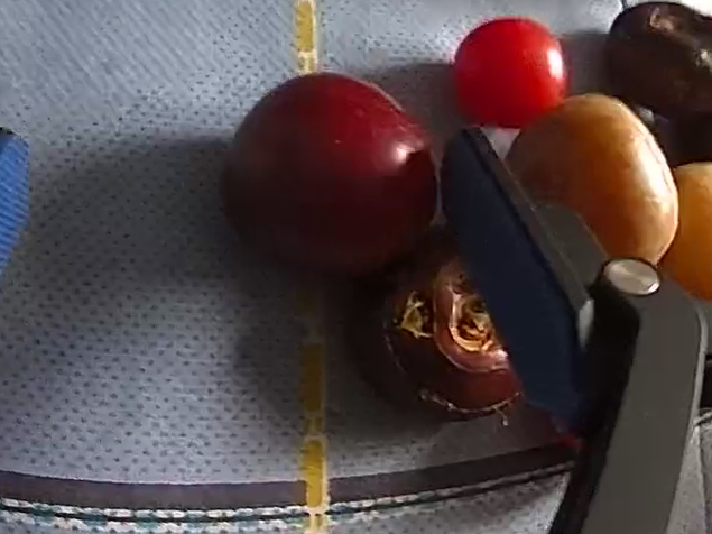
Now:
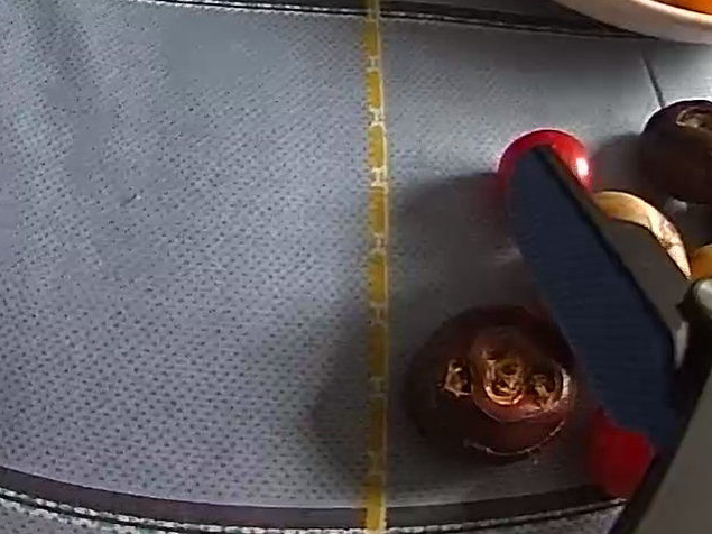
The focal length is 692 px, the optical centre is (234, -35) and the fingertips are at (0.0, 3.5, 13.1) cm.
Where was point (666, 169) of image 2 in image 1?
[639, 76]
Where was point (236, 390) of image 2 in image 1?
[139, 338]
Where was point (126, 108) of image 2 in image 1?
out of view
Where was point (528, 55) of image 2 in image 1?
out of view
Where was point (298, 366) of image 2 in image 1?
[215, 304]
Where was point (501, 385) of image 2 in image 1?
[468, 326]
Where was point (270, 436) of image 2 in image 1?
[185, 395]
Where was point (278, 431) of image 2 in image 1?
[194, 388]
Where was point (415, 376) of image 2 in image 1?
[363, 314]
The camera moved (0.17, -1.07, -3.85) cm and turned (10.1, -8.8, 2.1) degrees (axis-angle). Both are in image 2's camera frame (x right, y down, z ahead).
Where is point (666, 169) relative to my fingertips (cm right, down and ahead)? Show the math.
Match in image 1: (639, 76)
Lens distortion: too large to triangulate
Estimated depth ~ 17.2 cm
Right of the camera ~ 13.0 cm
Down from the camera ~ 6.2 cm
Offset = (right, down, depth) - fingertips = (13.0, 6.2, 17.2) - (0.0, 3.5, 13.1) = (13.0, 2.7, 4.1) cm
If I closed now, would that point be between the fingertips? no
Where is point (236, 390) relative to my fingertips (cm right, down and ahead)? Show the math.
Match in image 1: (139, 338)
Lens distortion: too large to triangulate
Estimated depth ~ 14.4 cm
Right of the camera ~ 0.0 cm
Down from the camera ~ 10.3 cm
Offset = (right, down, depth) - fingertips = (0.0, 10.3, 14.4) - (0.0, 3.5, 13.1) = (0.0, 6.8, 1.3) cm
If I closed now, would that point be between the fingertips? no
